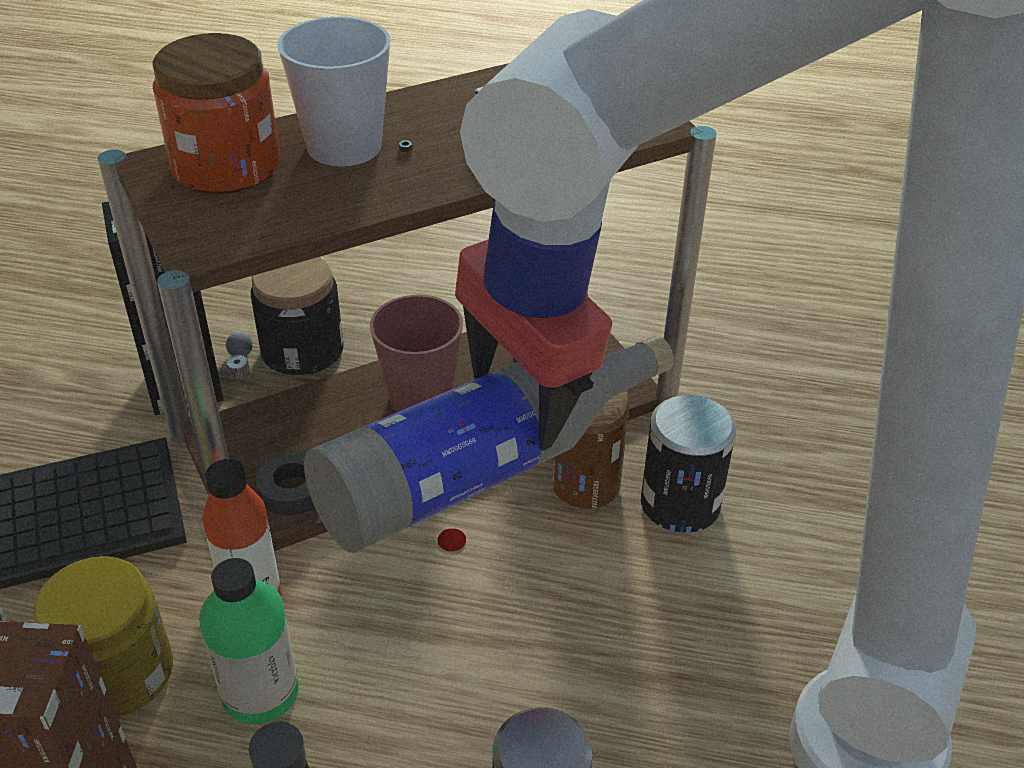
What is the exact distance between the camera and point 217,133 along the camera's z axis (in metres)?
0.860

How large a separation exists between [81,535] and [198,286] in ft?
1.067

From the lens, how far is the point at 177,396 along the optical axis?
1106 mm

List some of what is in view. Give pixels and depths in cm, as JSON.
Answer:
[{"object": "gear", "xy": [238, 367], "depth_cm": 120.1}, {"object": "cup", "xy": [338, 92], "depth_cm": 87.7}]

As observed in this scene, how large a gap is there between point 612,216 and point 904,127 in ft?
1.537

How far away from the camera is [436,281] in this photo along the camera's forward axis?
1.338m

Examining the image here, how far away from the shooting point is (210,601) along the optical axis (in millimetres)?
856

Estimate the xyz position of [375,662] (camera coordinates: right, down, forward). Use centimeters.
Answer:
(-11.2, 22.8, 96.1)

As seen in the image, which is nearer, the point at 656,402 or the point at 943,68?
the point at 943,68

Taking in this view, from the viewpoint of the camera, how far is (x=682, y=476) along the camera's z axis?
1013 mm

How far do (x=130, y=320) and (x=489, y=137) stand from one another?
0.554m

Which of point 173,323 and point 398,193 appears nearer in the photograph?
point 173,323

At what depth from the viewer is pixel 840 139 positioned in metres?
1.578

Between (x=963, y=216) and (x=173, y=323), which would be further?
(x=173, y=323)

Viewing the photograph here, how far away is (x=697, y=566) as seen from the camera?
3.408 ft

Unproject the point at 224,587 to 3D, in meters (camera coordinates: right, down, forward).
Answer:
(-0.204, 0.144, 0.832)

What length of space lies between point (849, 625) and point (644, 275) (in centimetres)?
60.0

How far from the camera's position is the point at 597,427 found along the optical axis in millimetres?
1014
